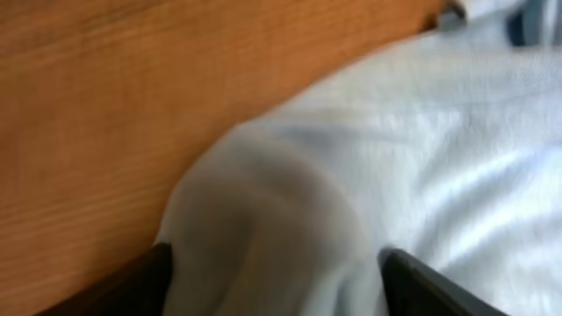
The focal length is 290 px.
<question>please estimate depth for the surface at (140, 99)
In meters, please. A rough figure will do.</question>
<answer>Approximately 0.11m.</answer>
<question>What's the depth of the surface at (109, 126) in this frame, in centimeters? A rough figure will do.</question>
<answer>Approximately 11cm.</answer>
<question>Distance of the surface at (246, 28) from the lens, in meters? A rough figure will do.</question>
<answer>Approximately 0.12m.</answer>
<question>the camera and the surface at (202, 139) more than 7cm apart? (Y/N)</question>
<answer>Y.</answer>
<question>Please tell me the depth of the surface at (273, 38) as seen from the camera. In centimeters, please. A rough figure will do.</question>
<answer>Approximately 12cm.</answer>
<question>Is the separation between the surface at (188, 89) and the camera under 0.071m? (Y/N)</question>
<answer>N.</answer>
